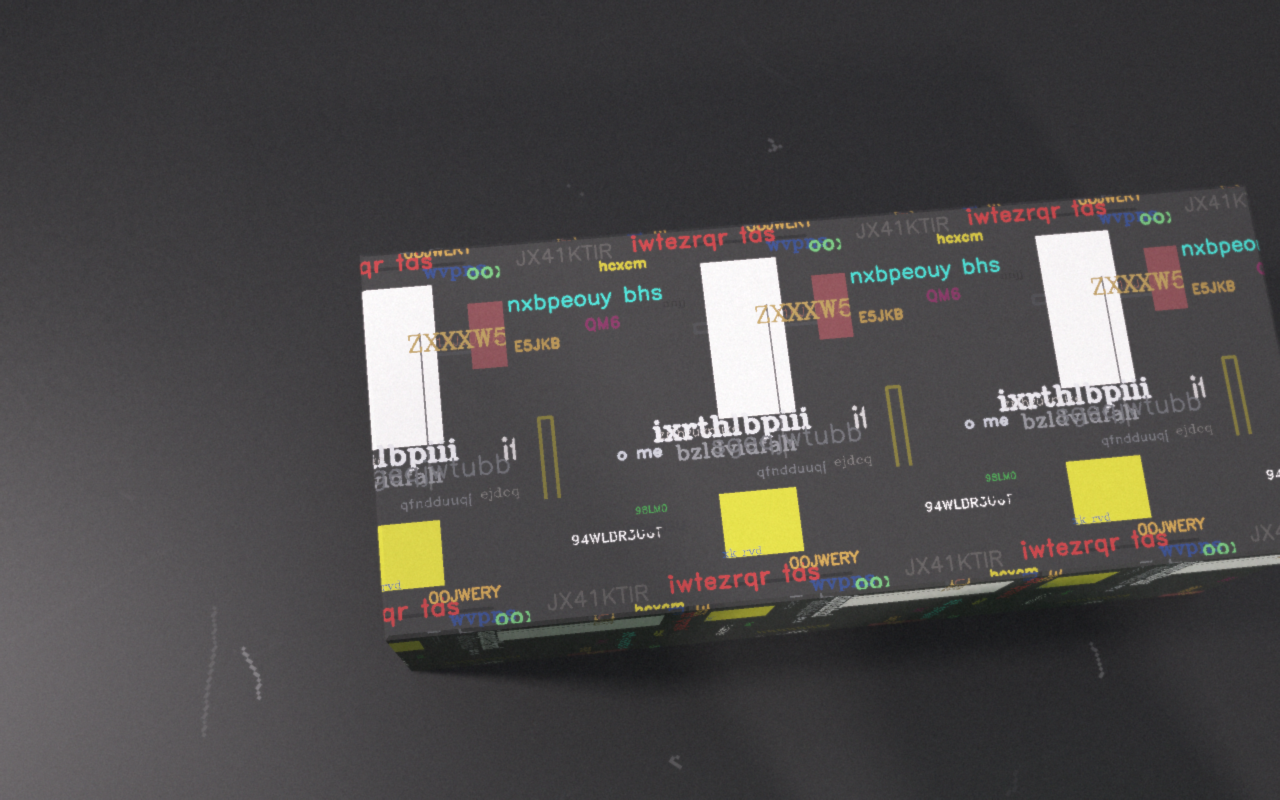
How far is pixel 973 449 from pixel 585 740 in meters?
0.112

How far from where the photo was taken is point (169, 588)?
373 mm

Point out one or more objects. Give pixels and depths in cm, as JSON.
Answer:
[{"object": "box", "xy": [819, 423], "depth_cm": 32.4}]

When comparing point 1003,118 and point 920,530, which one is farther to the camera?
point 1003,118

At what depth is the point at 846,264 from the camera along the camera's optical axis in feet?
1.093

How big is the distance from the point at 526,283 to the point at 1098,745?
17.1cm

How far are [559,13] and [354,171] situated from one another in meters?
0.066

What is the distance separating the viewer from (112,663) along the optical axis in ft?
1.209

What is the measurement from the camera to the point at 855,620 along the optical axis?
1.195ft

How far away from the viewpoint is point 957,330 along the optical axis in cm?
33.1

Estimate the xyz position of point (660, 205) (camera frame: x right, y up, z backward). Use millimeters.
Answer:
(5, 48, -403)

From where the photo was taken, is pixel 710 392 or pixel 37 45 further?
pixel 37 45

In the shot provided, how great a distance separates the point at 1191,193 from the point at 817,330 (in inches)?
3.35

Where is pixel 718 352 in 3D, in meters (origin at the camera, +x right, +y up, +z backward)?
(0.016, 0.009, -0.327)

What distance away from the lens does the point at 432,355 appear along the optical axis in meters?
0.323

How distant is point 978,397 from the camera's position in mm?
327

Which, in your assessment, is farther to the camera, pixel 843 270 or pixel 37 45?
pixel 37 45

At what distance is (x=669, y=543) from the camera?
1.039ft
